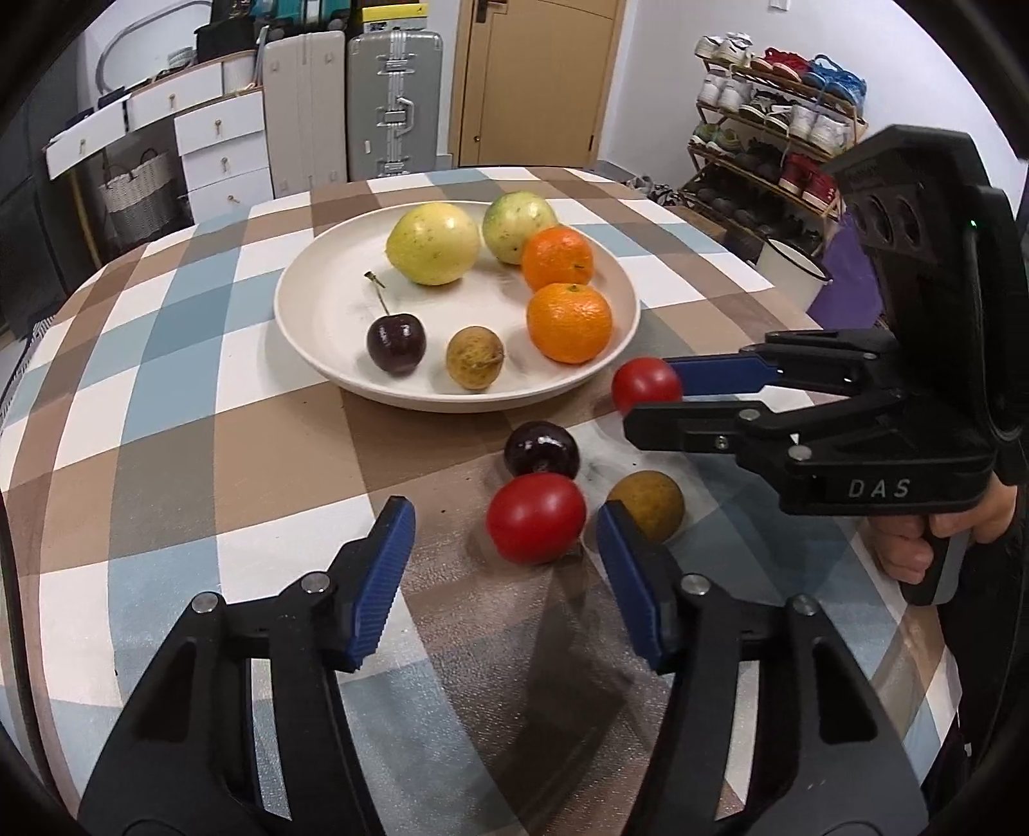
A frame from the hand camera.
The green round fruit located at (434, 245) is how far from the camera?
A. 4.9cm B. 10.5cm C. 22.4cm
C. 22.4cm
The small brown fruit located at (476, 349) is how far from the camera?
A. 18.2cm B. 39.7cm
A. 18.2cm
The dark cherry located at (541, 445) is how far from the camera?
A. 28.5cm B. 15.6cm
B. 15.6cm
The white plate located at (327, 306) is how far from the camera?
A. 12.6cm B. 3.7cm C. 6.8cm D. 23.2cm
D. 23.2cm
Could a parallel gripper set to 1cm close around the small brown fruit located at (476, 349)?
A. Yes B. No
B. No
